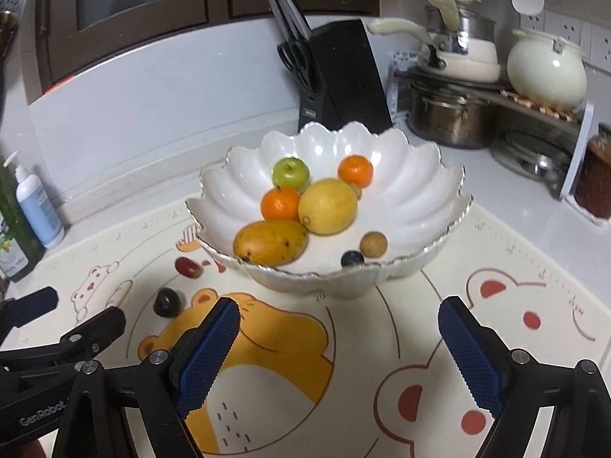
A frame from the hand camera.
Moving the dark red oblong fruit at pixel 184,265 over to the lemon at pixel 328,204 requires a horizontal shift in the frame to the right.
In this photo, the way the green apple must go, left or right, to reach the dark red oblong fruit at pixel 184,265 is left.
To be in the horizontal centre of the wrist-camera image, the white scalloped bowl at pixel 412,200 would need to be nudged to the left.
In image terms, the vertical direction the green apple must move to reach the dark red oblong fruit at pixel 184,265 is down.
